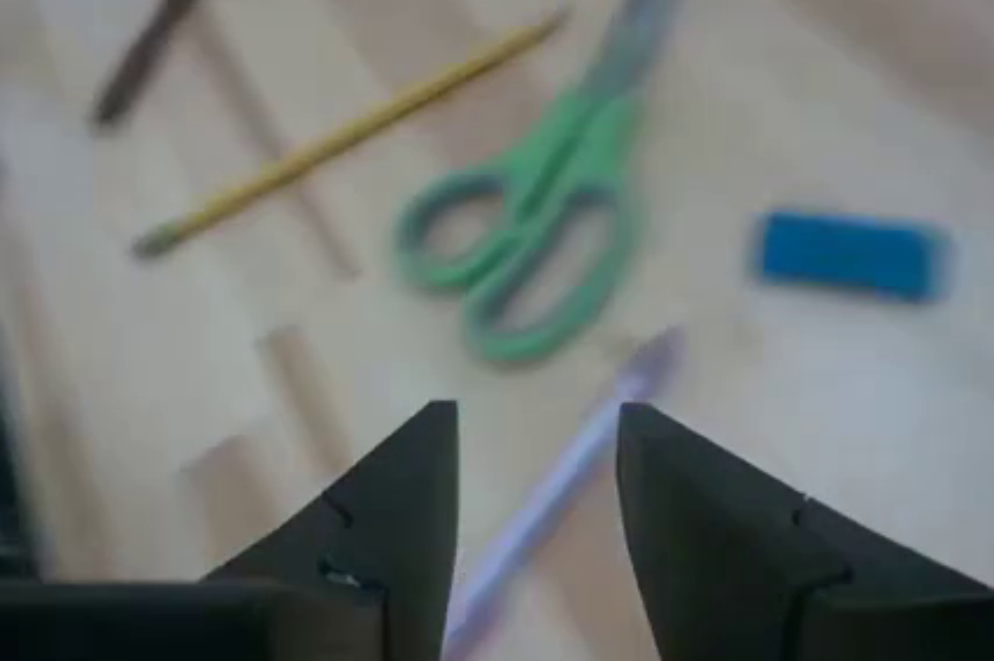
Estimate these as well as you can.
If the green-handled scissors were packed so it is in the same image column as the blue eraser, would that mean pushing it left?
No
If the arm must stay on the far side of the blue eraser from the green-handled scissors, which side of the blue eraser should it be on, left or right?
Right
